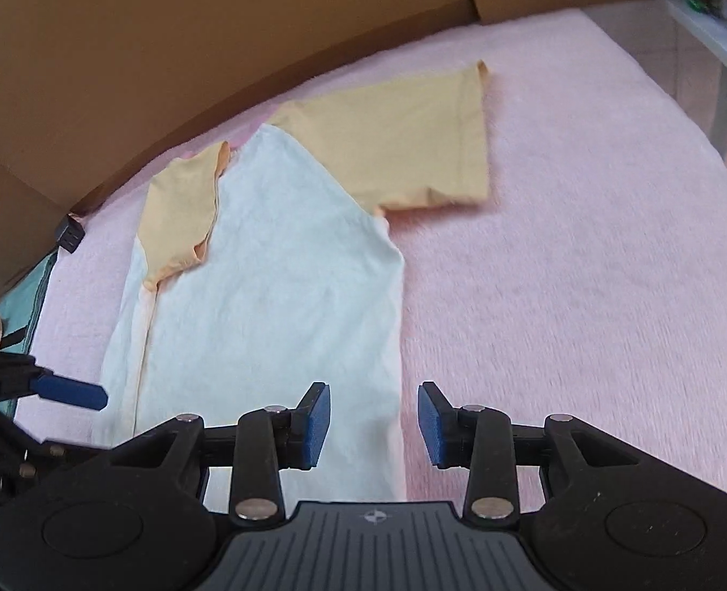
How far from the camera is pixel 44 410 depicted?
0.378 meters

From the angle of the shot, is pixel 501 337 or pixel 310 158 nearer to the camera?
pixel 501 337

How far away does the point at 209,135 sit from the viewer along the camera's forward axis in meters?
0.426

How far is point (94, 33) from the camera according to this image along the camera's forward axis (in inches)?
11.02

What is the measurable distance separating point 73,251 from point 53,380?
1.413ft

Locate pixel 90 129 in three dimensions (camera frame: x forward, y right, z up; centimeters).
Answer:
(39.8, -35.4, 21.6)

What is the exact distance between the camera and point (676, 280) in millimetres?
153

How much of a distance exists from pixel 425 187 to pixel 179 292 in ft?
0.685

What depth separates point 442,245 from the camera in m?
0.218

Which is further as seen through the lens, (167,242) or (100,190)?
(100,190)

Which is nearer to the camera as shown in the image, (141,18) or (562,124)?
(562,124)

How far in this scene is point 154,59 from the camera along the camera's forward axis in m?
0.331

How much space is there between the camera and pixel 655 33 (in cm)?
26.1

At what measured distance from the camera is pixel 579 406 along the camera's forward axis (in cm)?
15.0

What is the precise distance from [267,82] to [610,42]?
339 mm

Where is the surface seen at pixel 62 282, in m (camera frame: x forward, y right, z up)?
(0.509, -0.481, 0.023)

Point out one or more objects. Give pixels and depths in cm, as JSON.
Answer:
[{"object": "hem", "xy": [392, 431], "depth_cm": 17.7}]

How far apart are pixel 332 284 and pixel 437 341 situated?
0.073 m
